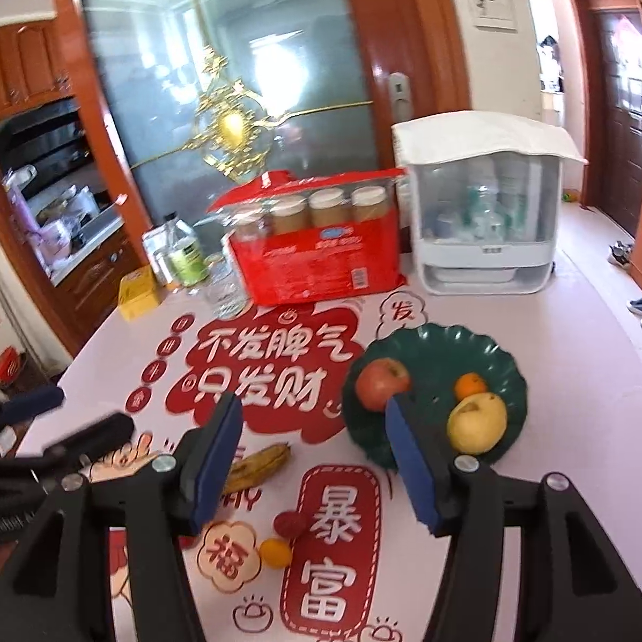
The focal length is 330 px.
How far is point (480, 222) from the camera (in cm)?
45.3
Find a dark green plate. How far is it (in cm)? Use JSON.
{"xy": [442, 342], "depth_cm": 45.0}
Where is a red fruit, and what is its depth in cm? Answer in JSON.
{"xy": [288, 524], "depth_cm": 28.9}
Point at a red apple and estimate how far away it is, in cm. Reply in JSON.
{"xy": [381, 382], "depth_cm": 37.2}
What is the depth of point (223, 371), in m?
0.52
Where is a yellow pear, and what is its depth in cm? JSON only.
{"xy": [476, 421], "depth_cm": 29.8}
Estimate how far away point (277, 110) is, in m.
0.57
